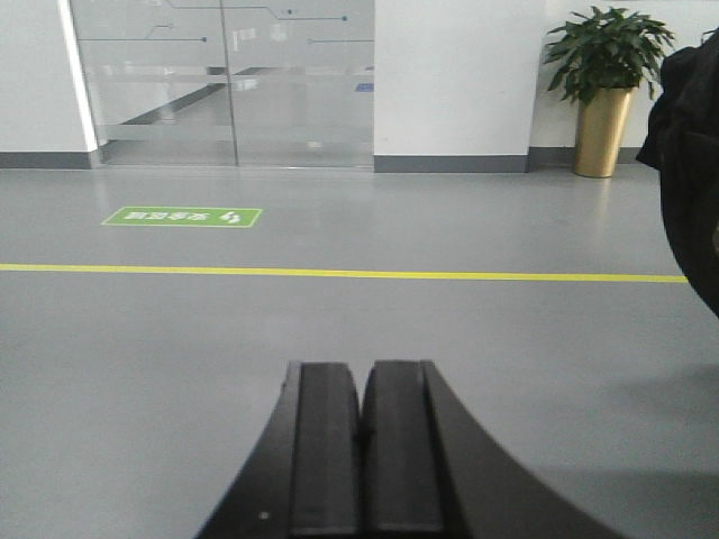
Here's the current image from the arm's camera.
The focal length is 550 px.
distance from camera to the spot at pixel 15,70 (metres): 3.32
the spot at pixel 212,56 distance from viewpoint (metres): 3.25
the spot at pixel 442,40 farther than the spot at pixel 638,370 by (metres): 1.54
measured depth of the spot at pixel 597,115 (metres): 3.17
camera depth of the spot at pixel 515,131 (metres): 3.29
